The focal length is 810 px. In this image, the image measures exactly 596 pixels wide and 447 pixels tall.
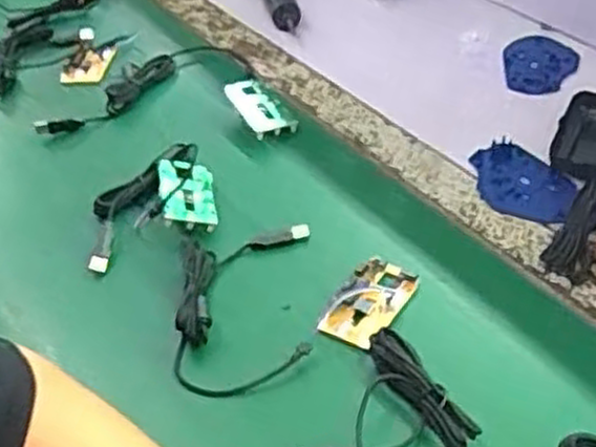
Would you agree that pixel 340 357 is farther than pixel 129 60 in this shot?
No

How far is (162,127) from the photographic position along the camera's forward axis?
2.666 feet

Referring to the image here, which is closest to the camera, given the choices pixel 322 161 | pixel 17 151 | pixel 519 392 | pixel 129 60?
pixel 519 392

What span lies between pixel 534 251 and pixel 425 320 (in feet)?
0.33

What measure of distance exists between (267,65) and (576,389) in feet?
1.66

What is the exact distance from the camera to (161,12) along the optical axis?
1.03 meters

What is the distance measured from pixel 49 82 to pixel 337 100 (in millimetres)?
340

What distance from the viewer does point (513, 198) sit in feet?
2.15

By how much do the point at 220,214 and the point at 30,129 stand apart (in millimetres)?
278

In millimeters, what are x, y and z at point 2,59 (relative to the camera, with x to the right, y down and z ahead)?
(-340, -189, 945)

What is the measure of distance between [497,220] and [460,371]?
0.14m

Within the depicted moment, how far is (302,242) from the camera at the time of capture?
2.138 feet

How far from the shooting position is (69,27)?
1007 mm

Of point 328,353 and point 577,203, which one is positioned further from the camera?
point 577,203

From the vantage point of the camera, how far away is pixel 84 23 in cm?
102.4

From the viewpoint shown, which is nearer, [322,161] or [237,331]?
[237,331]

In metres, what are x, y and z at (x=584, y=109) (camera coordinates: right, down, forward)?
(0.261, -0.103, 0.728)

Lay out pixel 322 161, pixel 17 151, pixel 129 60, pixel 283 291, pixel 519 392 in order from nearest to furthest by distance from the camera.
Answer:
1. pixel 519 392
2. pixel 283 291
3. pixel 322 161
4. pixel 17 151
5. pixel 129 60

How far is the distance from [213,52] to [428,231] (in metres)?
0.40

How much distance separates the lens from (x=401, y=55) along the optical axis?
3.012ft

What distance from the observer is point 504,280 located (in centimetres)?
59.4

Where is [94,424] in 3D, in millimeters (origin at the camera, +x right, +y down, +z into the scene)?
(-91, 90, 367)

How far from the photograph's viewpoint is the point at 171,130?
2.646ft
